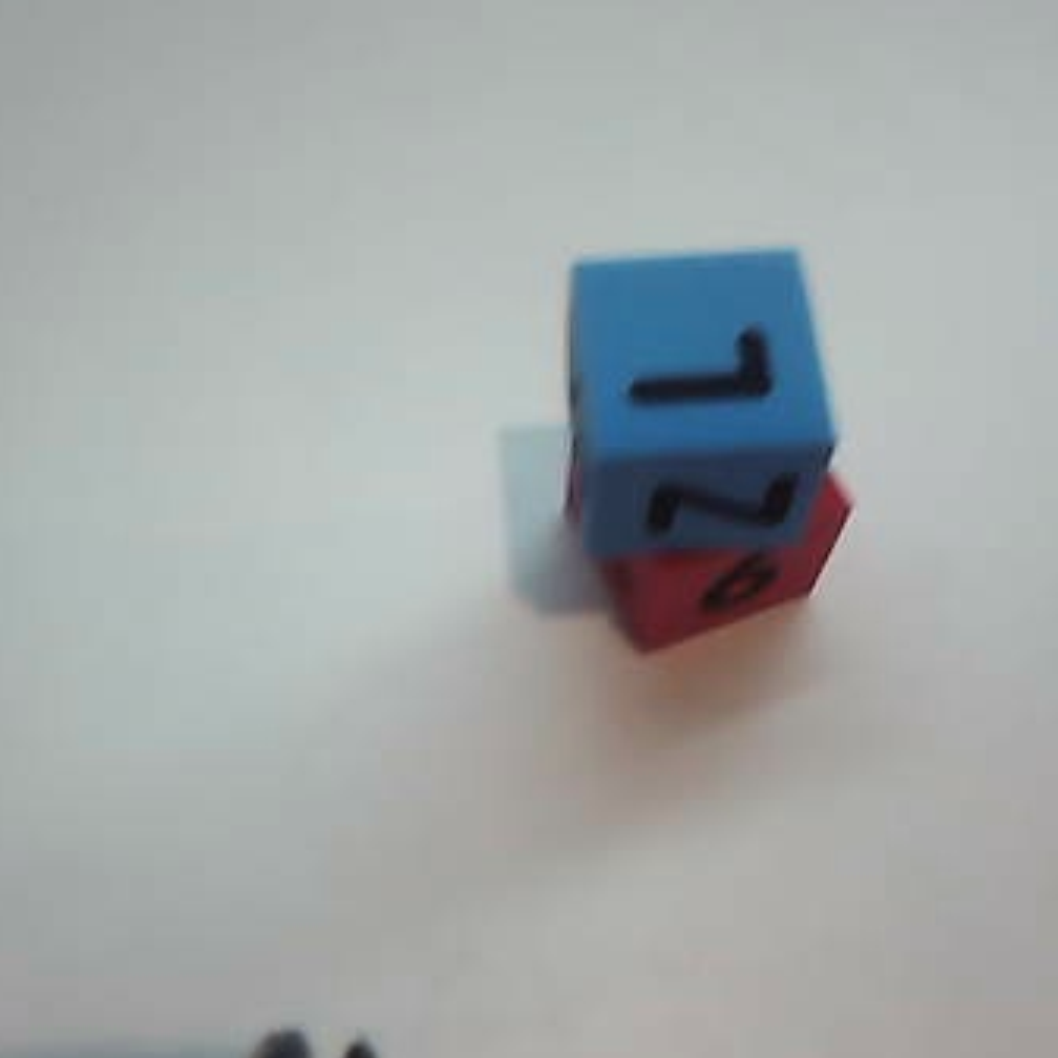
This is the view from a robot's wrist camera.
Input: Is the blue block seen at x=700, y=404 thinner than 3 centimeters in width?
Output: No
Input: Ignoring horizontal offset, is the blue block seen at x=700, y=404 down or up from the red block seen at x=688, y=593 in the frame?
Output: up
